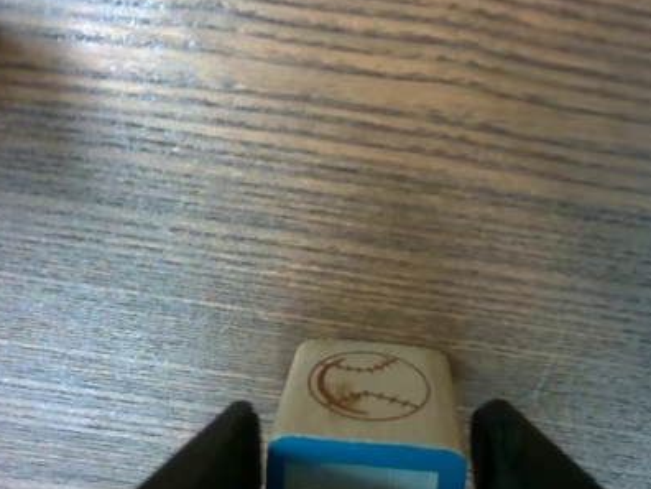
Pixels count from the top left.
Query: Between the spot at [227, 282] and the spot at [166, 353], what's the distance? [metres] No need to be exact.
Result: Just about 0.02 m.
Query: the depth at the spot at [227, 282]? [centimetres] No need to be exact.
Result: Depth: 10 cm.
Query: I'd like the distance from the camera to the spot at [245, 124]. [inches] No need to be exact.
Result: Somewhere near 4 in.
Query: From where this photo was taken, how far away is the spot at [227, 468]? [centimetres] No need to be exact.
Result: The camera is 8 cm from the spot at [227, 468].
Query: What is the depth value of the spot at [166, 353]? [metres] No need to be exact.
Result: 0.11 m, roughly.
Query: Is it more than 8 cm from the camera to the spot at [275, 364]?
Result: yes
